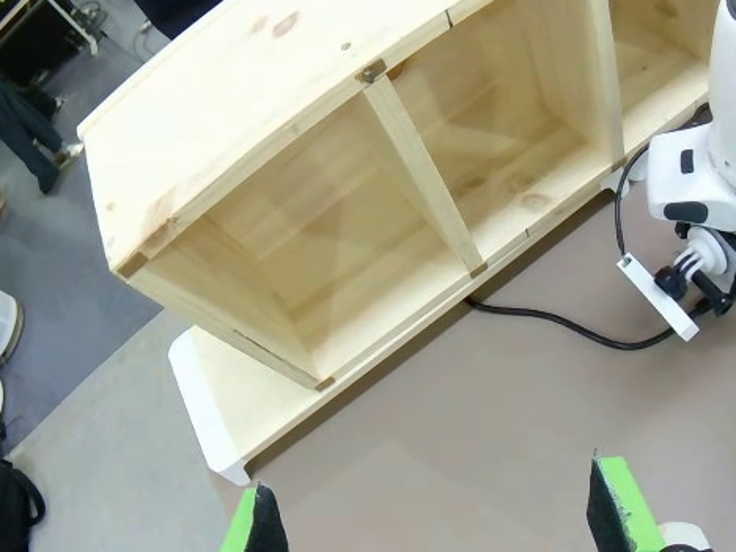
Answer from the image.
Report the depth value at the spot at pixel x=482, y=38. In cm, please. around 56.2 cm
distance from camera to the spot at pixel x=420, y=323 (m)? around 0.560 m
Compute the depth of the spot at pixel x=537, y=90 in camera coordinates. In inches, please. around 23.4 in
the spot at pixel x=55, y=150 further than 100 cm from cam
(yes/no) yes
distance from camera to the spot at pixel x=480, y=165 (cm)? around 59.6 cm
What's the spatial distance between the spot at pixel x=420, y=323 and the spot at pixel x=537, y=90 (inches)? around 11.4 in
